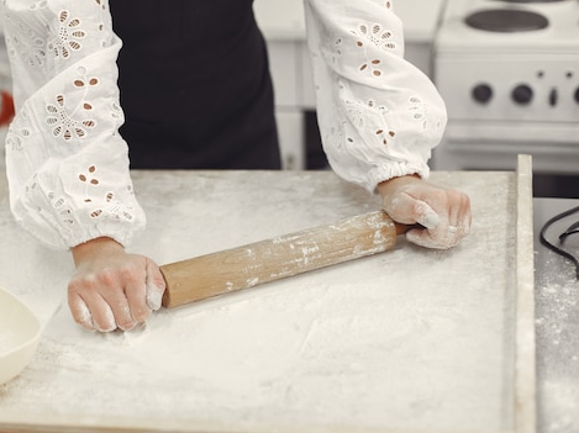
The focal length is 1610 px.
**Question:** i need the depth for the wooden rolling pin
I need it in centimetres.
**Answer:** 162 cm

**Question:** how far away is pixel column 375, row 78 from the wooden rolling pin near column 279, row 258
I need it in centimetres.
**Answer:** 23 cm

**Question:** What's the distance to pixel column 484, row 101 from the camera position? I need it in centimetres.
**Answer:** 235 cm

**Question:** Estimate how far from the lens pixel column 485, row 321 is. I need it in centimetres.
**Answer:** 153 cm

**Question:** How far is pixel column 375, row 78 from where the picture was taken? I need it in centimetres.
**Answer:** 170 cm

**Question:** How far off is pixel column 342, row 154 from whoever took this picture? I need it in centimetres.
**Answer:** 175 cm

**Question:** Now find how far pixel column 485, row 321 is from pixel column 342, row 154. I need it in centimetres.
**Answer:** 30 cm

